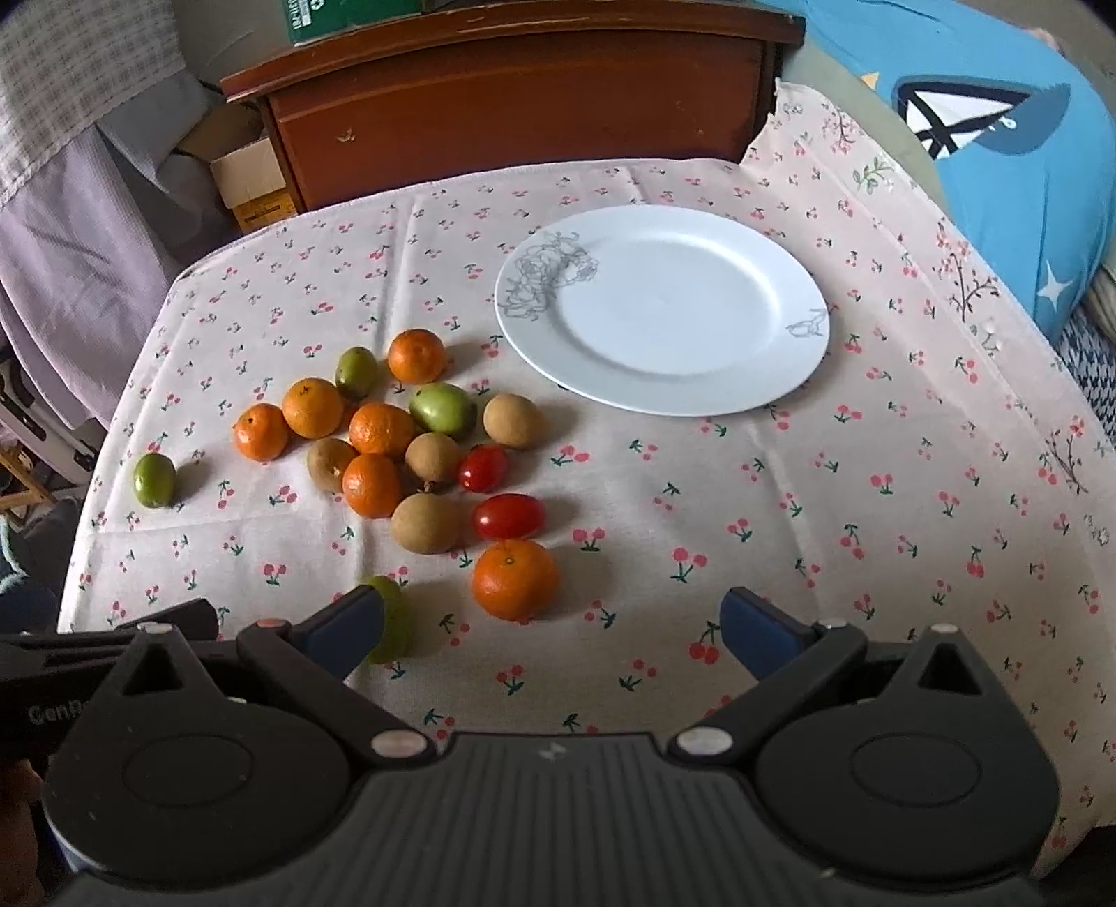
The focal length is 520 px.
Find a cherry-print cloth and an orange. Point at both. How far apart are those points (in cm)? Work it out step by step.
Cherry-print cloth: at (935, 476), depth ~ 22.5 cm
Orange: at (513, 574), depth ~ 19.4 cm
Difference in the image plane ~ 22.5 cm
Depth difference = 22.5 - 19.4 = 3.1 cm
Distance = sqrt(difference in the image plane**2 + depth difference**2) = sqrt(22.5**2 + 3.1**2) = 22.7 cm
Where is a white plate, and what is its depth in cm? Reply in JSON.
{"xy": [656, 310], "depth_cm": 30.2}
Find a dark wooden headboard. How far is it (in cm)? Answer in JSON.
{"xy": [401, 102], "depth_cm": 34.6}
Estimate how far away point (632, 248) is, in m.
0.341
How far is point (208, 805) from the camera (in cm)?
3.8
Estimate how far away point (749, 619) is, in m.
0.112
